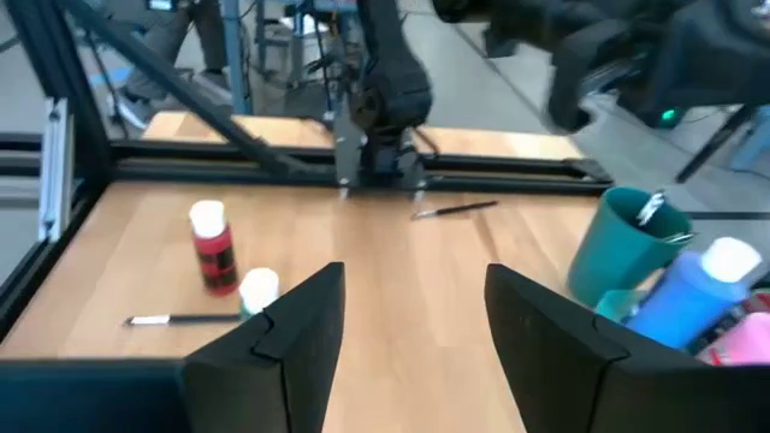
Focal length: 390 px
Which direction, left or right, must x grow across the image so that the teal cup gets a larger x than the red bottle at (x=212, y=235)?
right
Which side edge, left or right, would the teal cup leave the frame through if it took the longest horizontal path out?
left
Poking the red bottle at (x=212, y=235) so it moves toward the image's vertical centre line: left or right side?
left
